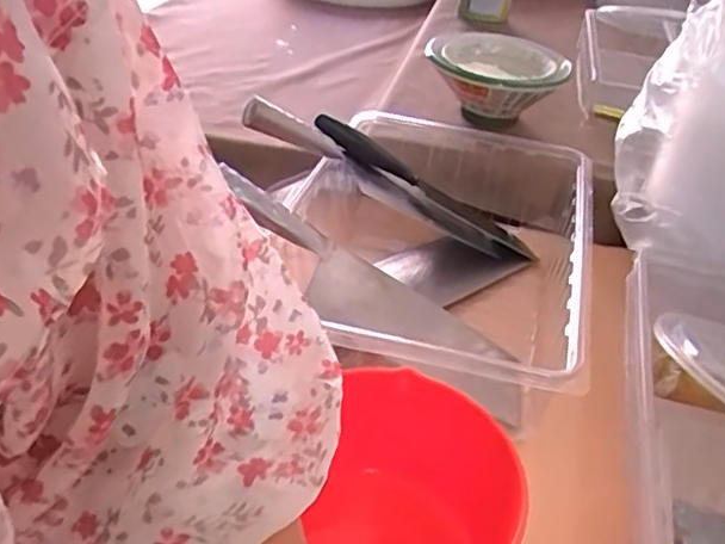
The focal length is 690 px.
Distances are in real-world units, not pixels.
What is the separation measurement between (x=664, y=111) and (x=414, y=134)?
296 mm

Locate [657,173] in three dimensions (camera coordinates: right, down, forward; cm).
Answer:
(28.0, -9.3, 63.9)

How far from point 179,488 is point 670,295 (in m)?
0.533

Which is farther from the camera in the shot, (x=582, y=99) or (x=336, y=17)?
(x=336, y=17)

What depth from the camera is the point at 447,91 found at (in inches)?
37.09

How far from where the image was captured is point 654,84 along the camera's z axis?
649mm

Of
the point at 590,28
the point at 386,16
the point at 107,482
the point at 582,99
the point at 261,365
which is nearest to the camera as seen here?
the point at 107,482

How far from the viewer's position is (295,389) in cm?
27.2

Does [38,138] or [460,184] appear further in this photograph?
[460,184]

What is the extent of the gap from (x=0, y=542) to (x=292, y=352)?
0.123 metres

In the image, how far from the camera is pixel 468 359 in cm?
47.6

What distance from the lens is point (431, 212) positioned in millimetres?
748

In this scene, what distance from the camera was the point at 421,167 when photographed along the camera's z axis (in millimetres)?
873

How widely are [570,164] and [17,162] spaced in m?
0.701

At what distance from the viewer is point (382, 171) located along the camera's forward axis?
2.411 ft

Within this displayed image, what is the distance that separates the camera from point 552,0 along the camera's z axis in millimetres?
1334

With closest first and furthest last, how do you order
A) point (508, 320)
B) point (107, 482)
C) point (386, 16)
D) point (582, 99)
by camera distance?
point (107, 482) → point (508, 320) → point (582, 99) → point (386, 16)

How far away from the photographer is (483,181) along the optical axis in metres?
0.841

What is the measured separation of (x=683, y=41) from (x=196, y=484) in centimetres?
59.4

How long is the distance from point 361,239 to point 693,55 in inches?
15.54

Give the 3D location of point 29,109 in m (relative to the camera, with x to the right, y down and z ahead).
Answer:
(-0.062, -0.030, 0.132)

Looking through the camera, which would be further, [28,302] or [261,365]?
[261,365]

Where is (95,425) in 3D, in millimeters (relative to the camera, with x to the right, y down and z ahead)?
(-79, 46, 211)
